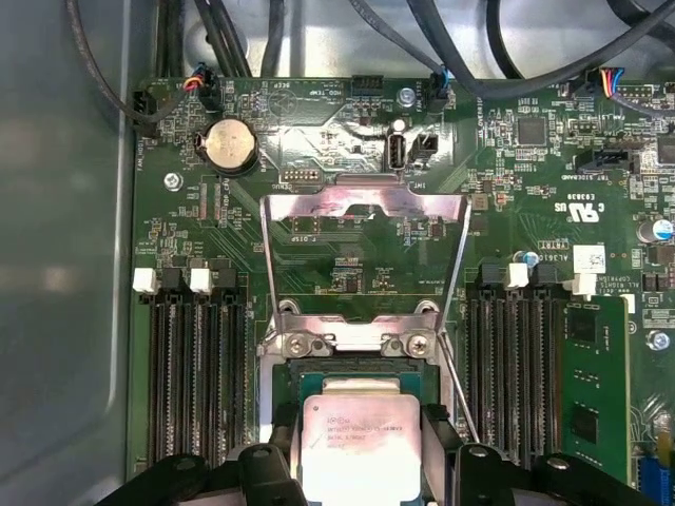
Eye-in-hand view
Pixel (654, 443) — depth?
16.3 centimetres
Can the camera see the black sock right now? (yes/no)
No
